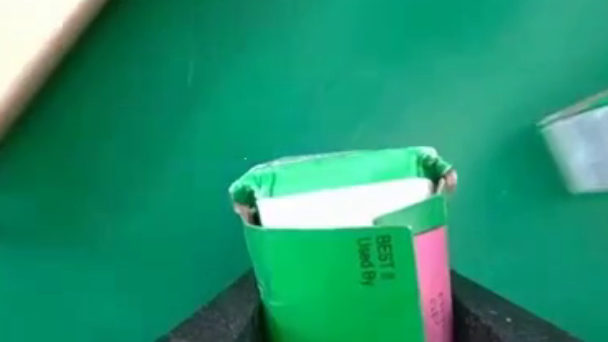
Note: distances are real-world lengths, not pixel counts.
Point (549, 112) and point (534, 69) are 0.9 inches apart.
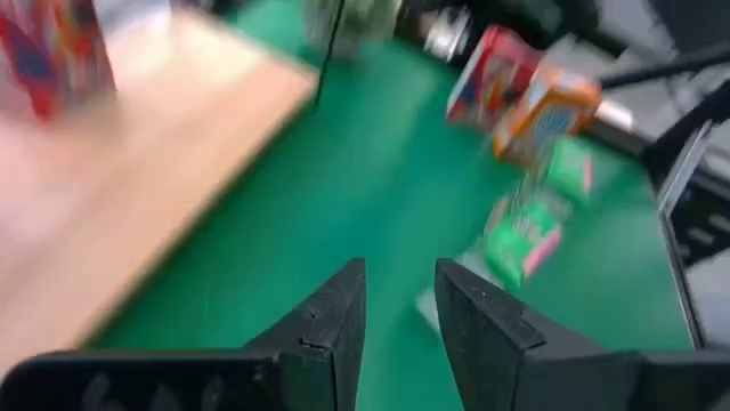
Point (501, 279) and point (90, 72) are 14.1 inches apart.
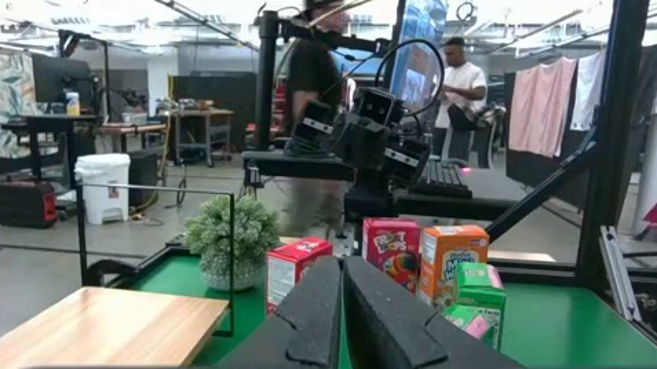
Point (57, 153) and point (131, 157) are 30.5 inches apart.
